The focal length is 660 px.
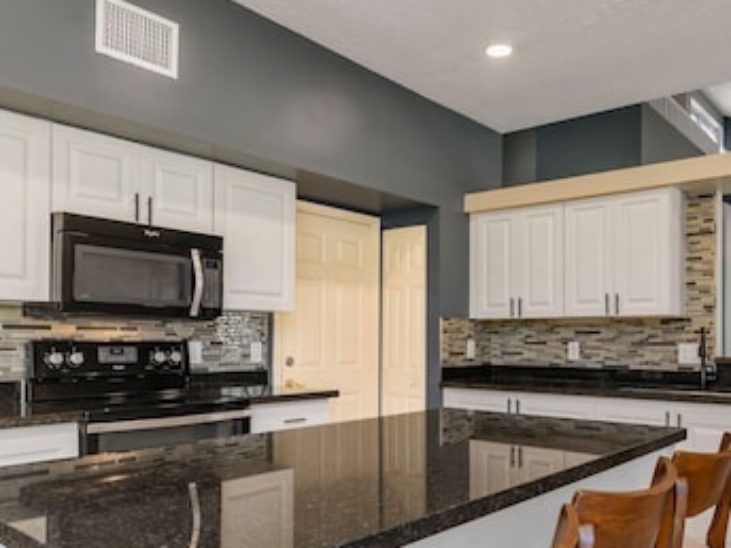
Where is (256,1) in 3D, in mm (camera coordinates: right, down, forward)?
(-493, -1265, 3341)

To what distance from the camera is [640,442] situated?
5.56 feet

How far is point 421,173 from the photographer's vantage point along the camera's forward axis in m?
4.40

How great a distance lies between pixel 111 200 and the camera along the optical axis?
3.16 m

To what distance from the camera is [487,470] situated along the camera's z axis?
53.8 inches

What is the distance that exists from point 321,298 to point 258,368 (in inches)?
27.7

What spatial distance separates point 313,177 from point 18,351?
66.1 inches

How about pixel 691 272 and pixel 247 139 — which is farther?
pixel 691 272

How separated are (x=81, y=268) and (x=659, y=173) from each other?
10.3 ft

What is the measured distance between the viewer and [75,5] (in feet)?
9.38

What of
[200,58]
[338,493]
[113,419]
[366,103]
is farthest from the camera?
[366,103]

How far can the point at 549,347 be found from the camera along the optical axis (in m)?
4.71

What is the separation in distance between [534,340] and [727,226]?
123 inches

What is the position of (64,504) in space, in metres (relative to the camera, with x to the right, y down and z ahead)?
(-0.50, 0.39, 1.15)

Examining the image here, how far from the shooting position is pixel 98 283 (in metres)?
3.03

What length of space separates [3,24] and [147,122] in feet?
1.92

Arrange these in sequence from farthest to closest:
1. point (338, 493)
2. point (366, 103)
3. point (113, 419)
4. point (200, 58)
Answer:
1. point (366, 103)
2. point (200, 58)
3. point (113, 419)
4. point (338, 493)

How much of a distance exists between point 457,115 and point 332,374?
199 centimetres

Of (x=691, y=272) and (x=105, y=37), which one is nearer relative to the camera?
(x=105, y=37)

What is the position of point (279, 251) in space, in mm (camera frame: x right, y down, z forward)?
(-466, -113, 3837)

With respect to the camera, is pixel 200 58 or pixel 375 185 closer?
pixel 200 58

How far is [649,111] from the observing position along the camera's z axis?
4.76 meters

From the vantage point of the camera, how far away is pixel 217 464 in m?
1.51
